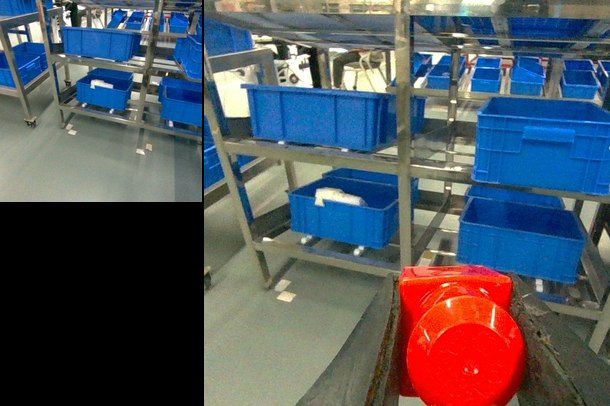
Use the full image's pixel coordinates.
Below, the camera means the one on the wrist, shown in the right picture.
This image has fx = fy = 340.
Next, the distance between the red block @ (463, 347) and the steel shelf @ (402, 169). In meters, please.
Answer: Approximately 0.920m.
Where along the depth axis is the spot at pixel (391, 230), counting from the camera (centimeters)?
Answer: Approximately 134.7cm.
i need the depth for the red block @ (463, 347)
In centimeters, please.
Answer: Approximately 6.8cm.
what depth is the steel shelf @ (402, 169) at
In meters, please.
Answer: Approximately 0.979m.
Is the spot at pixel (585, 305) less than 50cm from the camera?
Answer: No.
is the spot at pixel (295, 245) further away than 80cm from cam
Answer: Yes.
